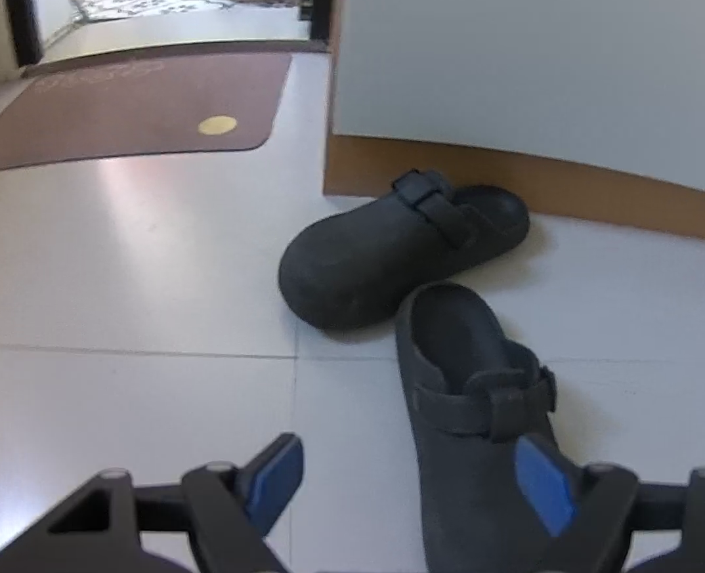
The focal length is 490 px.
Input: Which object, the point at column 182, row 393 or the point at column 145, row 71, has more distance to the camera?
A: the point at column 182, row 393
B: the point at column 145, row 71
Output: B: the point at column 145, row 71
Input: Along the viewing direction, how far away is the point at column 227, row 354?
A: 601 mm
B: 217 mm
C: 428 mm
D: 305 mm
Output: C: 428 mm
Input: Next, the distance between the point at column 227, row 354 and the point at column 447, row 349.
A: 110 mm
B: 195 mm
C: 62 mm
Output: B: 195 mm
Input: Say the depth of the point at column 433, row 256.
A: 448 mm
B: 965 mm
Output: A: 448 mm
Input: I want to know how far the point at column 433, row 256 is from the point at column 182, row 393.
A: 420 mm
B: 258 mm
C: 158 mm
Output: B: 258 mm
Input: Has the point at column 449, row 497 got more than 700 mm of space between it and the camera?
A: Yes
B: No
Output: B: No
